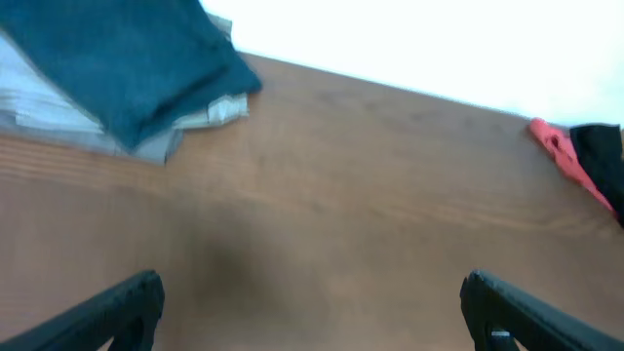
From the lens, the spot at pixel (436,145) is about 58.5 cm away.
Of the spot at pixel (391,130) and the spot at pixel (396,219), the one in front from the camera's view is the spot at pixel (396,219).
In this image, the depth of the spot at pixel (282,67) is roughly 59.3 cm.
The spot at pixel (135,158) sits 36.1 cm from the camera.
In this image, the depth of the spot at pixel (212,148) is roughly 41.3 cm.
